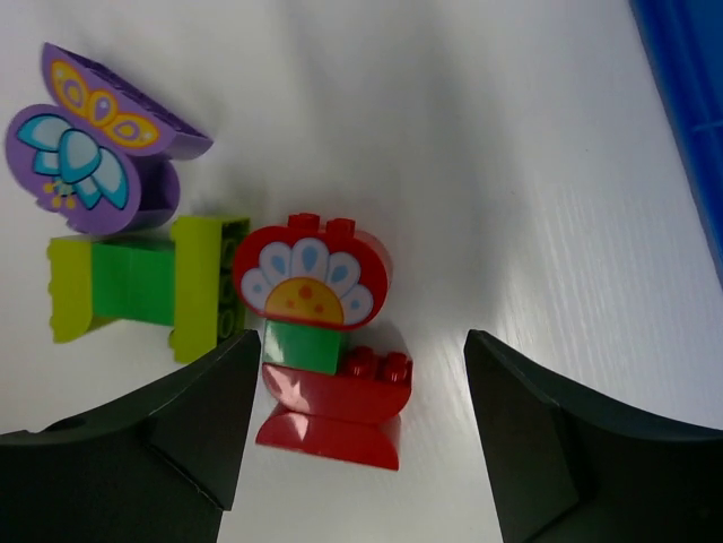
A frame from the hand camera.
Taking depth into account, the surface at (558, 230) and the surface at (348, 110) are 0.11 metres apart.
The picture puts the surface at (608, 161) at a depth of 0.18 metres.
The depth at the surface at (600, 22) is 0.18 metres.
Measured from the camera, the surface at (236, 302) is 0.21 metres away.
